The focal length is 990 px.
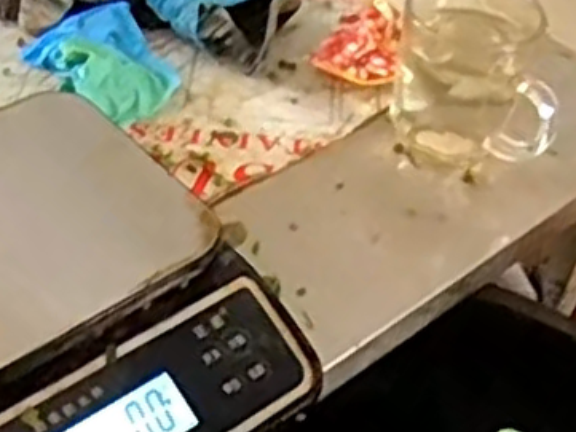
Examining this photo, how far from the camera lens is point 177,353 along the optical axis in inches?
16.95

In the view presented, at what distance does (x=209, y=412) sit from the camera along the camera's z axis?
1.394 feet

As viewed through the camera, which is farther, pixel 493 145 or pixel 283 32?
pixel 283 32

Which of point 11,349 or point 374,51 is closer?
point 11,349

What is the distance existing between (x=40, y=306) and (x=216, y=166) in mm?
174

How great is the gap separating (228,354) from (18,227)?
0.11m

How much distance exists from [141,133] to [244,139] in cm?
6.1

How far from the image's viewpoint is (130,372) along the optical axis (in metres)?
0.42

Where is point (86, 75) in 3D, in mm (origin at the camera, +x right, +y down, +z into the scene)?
(-114, -80, 553)

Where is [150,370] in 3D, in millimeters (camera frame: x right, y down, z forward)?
(-59, 67, 423)

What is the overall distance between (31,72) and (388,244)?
247 mm

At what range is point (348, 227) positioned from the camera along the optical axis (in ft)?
1.78

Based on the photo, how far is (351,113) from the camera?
0.60m

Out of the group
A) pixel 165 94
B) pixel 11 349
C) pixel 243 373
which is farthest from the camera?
pixel 165 94

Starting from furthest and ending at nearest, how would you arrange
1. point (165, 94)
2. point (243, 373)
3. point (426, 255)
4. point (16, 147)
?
point (165, 94)
point (426, 255)
point (16, 147)
point (243, 373)

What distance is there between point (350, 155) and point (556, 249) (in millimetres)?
199

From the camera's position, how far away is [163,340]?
0.43 meters

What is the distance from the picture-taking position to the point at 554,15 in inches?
58.95

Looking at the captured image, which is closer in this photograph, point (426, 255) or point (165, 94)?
point (426, 255)

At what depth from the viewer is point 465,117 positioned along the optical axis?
1.910ft

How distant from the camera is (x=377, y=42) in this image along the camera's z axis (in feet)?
2.00

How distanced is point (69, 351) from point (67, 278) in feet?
0.11

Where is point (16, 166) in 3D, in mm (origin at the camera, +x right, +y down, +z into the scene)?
(-132, -24, 472)
